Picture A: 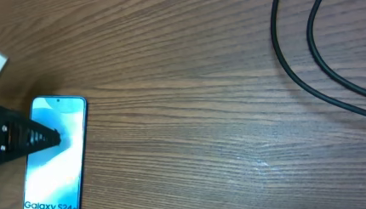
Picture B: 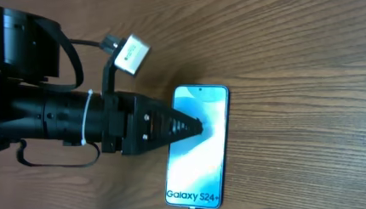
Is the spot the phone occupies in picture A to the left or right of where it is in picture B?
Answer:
left
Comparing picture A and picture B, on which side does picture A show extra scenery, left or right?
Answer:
right
